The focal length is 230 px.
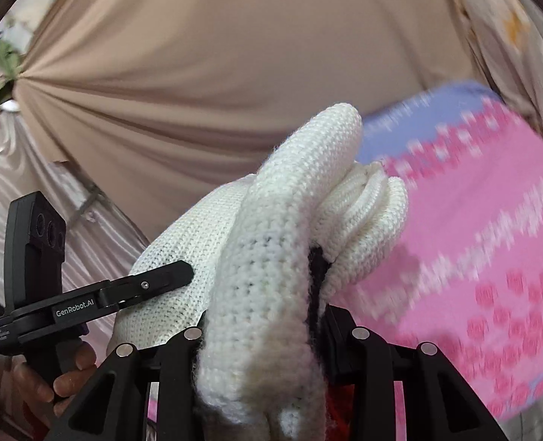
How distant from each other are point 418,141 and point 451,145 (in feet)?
0.288

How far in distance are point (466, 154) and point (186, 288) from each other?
54.7 cm

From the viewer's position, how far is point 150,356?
0.069m

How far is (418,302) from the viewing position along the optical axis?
0.270 meters

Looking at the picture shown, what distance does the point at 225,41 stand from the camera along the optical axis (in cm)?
45.8

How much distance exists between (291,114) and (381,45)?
342 mm

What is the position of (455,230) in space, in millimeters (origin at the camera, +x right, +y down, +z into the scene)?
(298, 12, 291)

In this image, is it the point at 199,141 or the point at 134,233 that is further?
the point at 134,233

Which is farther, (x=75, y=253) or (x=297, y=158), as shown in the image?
(x=75, y=253)

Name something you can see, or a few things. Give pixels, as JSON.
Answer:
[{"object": "pink cover", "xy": [499, 224]}]

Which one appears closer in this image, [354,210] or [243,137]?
[354,210]

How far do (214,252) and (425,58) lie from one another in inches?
28.43

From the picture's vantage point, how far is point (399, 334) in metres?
0.259

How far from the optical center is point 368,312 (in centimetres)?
31.2

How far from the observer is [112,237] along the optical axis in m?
0.868

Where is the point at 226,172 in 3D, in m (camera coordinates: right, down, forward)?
(-0.166, -0.182, 0.850)

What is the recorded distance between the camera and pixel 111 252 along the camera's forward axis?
841 millimetres

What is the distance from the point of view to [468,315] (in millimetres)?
207
